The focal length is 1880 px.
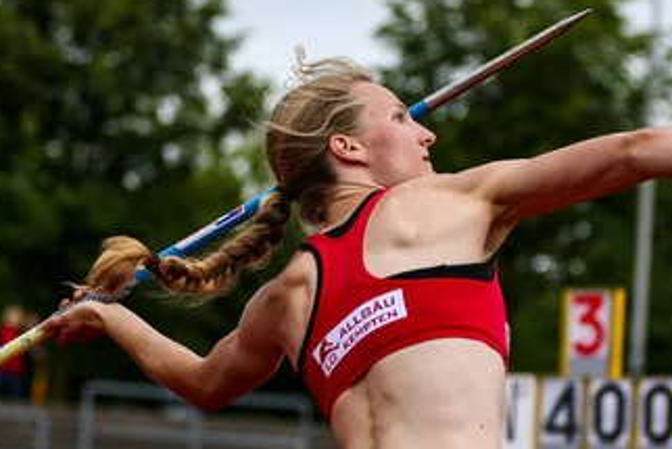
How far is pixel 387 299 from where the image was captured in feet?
11.1

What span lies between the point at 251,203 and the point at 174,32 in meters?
33.6

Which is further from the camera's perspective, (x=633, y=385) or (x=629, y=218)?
(x=629, y=218)

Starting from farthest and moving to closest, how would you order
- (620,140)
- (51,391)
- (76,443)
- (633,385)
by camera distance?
(51,391) > (76,443) > (633,385) > (620,140)

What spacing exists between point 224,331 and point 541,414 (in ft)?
88.8

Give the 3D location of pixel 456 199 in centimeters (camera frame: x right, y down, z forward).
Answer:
(22, -5, 348)

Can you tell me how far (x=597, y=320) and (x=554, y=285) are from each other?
90.8ft

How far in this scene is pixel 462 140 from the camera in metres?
35.1

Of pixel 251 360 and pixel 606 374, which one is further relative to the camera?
pixel 606 374

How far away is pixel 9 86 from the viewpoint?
36949 millimetres

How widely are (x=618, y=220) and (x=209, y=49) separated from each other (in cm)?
917

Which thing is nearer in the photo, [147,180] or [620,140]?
[620,140]

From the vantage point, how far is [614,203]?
127ft

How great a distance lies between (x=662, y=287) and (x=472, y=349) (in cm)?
3698

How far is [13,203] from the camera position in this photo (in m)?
35.7

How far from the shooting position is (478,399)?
131 inches

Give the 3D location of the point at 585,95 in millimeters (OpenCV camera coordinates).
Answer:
(4700, -2439, 35386)

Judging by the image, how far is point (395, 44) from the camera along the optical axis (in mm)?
36325

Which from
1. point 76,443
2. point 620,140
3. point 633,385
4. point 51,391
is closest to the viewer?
point 620,140

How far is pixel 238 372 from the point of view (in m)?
3.91

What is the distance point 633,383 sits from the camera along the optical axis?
968cm

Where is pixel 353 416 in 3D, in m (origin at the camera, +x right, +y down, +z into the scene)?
(0.03, 0.35, 3.40)

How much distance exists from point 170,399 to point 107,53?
881 cm
